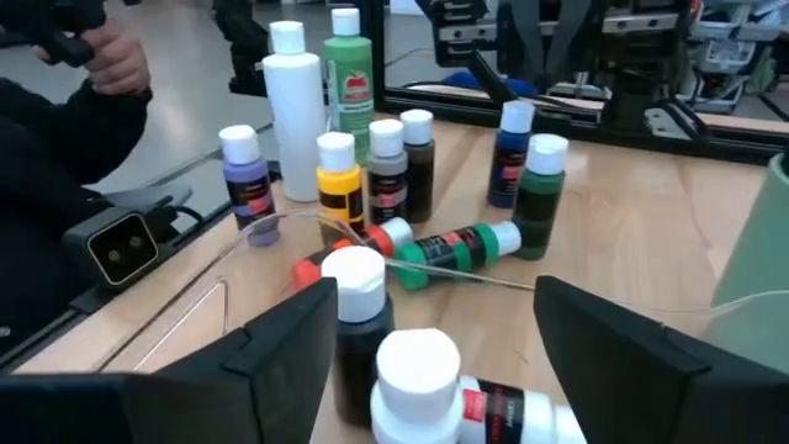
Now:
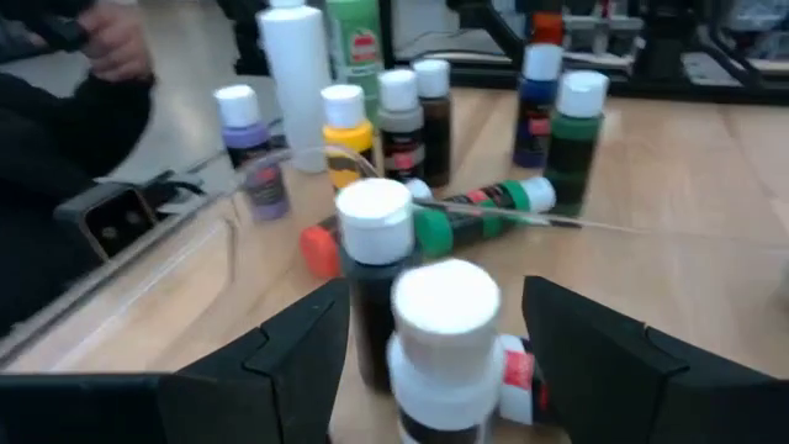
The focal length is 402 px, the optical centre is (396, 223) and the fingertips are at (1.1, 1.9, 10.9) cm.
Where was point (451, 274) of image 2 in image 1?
[422, 341]
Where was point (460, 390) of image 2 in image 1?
[424, 431]
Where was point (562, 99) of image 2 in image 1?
[530, 159]
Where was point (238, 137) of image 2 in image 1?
[238, 173]
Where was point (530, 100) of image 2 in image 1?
[504, 150]
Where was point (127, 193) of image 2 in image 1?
[131, 218]
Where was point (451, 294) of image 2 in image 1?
[422, 358]
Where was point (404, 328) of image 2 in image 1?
[383, 384]
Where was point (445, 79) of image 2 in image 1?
[430, 128]
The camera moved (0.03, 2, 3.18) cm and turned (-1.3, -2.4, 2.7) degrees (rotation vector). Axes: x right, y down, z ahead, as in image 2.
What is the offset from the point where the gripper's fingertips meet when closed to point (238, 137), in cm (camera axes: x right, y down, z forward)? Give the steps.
Match in image 1: (238, 173)
Lens distortion: small
Without the rotation = (238, 173) rotated by (1.3, 2.4, -2.7) degrees = (254, 172)
Parallax in y = 172 − 137 = 35 px
Pixels from centre = 172 − 223 = -51 px
Depth = (focal length × move down − pixels from centre × move ahead) / parallax = (402 × 2 − (-51) × 3.18) / 35 = (804 − (-162.18)) / 35 = 966.18 / 35 = 27.6 cm
Right of the camera = (x − centre x) × depth / focal length = (238 − 396) × 27.6 / 402 = -10.8 cm
Down from the camera = (y − centre y) × depth / focal length = (137 − 223) × 27.6 / 402 = -5.9 cm
Offset = (right, down, depth) − fingertips = (-10.8, -5.9, 27.6) − (1.1, 1.9, 10.9) = (-11.9, -7.8, 16.7) cm
Would closing now pinch that exact spot? no
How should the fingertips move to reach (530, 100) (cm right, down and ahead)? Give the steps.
Match in image 1: (504, 150)
Lens distortion: small
Without the rotation = (504, 150) rotated by (1.3, 2.4, -2.7) degrees = (519, 134)
Parallax in y = 134 − 100 = 34 px
Pixels from centre = 134 − 223 = -89 px
Depth = (focal length × move down − pixels from centre × move ahead) / parallax = (402 × 2 − (-89) × 3.18) / 34 = (804 − (-283.02)) / 34 = 1087.02 / 34 = 32.0 cm
Right of the camera = (x − centre x) × depth / focal length = (530 − 396) × 32.0 / 402 = 10.7 cm
Down from the camera = (y − centre y) × depth / focal length = (100 − 223) × 32.0 / 402 = -9.8 cm
Offset = (right, down, depth) − fingertips = (10.7, -9.8, 32.0) − (1.1, 1.9, 10.9) = (9.6, -11.7, 21.1) cm
Would closing now pinch that exact spot? no
